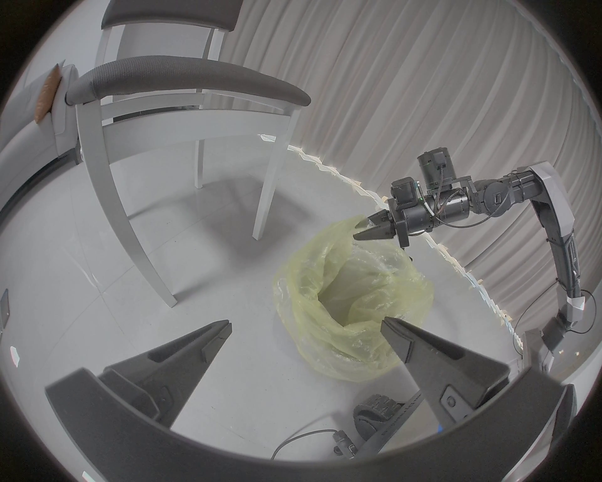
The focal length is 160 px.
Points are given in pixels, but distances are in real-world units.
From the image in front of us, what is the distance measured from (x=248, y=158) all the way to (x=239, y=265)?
77.2 centimetres

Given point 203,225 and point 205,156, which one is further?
point 205,156

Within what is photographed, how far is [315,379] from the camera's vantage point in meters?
0.330

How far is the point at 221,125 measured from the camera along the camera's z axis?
0.595ft

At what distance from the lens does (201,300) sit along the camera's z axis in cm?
36.0

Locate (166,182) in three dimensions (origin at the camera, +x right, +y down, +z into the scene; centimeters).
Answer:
(-60.0, -25.8, 55.9)

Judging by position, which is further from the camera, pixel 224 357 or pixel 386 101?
pixel 386 101

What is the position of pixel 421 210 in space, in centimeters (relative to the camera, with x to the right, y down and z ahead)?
(19.1, -5.1, 22.4)

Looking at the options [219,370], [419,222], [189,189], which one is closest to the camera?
[419,222]

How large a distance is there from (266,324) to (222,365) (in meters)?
0.146

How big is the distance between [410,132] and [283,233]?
113.7 cm

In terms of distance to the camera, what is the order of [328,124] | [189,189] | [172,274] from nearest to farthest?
[172,274] < [189,189] < [328,124]

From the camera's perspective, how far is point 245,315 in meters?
0.382

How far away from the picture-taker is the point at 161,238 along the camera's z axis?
0.412 meters

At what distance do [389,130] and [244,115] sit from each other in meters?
1.174

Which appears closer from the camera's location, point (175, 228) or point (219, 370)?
point (219, 370)

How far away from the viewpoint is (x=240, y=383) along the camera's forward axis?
27.1cm

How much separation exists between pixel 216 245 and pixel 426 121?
1436 mm

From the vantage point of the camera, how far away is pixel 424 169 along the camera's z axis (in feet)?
0.714

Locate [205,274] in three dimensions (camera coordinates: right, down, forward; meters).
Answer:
(-0.271, 0.092, 0.409)

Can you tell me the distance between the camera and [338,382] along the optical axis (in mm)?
339

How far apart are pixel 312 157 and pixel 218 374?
4.829 feet

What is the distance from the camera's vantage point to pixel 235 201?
0.642m
